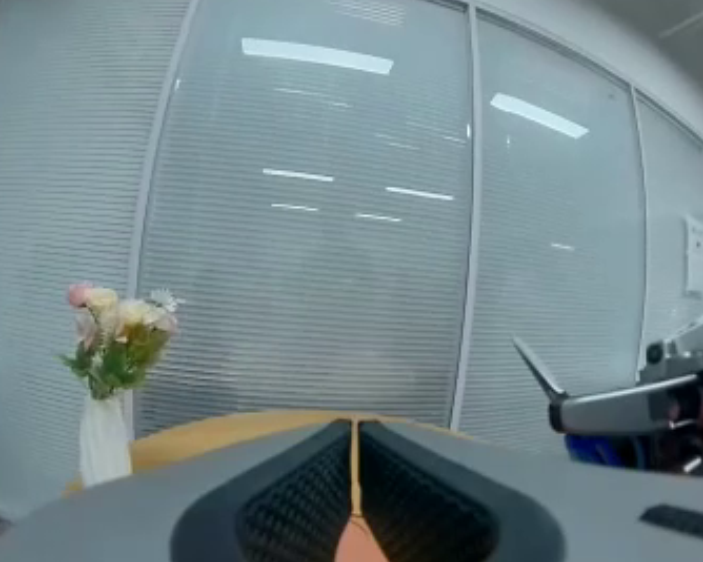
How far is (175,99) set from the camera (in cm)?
87.9

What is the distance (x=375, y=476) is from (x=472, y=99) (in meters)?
1.318

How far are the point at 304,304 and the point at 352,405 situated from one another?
0.372m

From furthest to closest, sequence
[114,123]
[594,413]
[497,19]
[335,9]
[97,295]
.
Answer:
[497,19] > [335,9] > [114,123] > [97,295] > [594,413]

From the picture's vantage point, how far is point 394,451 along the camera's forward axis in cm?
9.2

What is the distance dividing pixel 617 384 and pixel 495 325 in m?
0.860

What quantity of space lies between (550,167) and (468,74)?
1.654 ft

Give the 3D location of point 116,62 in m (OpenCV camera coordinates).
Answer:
(-0.826, -0.770, 0.820)

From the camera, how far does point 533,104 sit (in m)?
1.137

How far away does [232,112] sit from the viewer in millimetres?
920

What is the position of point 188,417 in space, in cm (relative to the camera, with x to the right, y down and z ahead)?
(-52.3, 44.7, 91.6)

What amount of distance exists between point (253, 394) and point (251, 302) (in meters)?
0.297

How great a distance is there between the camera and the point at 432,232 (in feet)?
3.456

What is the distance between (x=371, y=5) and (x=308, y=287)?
3.685 feet

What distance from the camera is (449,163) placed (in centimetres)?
106.2

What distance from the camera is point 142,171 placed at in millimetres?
856

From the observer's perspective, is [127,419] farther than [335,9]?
No

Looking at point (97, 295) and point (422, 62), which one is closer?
point (97, 295)

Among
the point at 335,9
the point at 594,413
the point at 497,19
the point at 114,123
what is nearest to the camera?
the point at 594,413

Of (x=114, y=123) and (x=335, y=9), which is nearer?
(x=114, y=123)

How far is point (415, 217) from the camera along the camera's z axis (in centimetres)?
104.2

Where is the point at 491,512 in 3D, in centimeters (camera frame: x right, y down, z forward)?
(2.9, 4.9, 5.6)

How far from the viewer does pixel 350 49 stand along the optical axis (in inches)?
38.96
